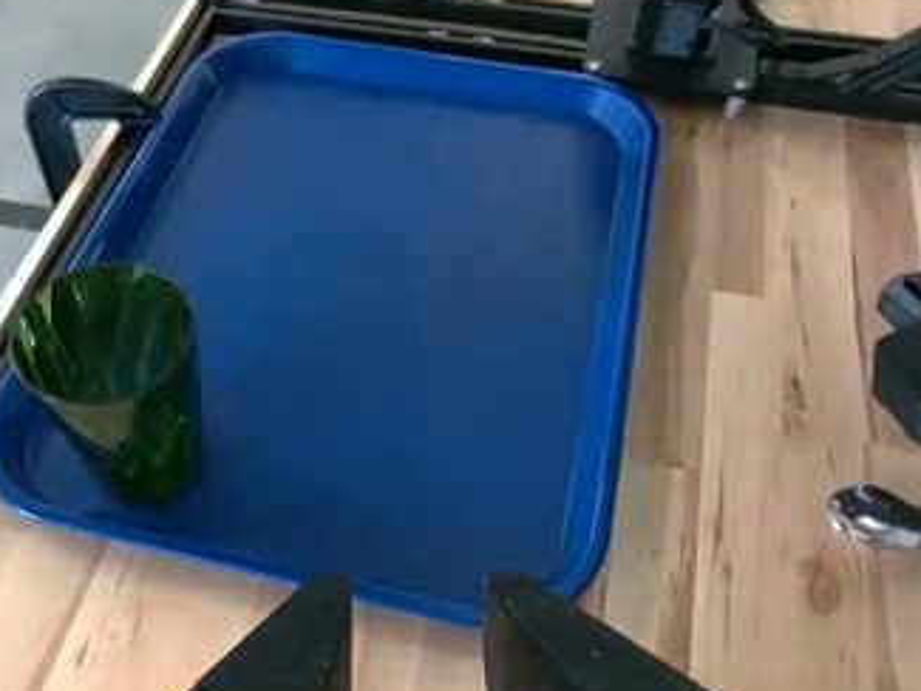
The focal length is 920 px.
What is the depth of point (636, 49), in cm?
69.5
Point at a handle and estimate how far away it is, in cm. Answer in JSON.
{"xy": [69, 103], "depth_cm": 66.5}
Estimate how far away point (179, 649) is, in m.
0.473
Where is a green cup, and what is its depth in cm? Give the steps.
Pixel: (100, 332)
Edge pixels: (97, 267), (112, 491)
Size in pixels = sqrt((112 - 97)^2 + (491 - 267)^2) = 225 px
Actual size ≈ 11.8 cm
Distance from the camera = focal length * actual size / size in pixels = 920 * 11.8 / 225 = 48.2 cm
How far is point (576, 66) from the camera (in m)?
0.716
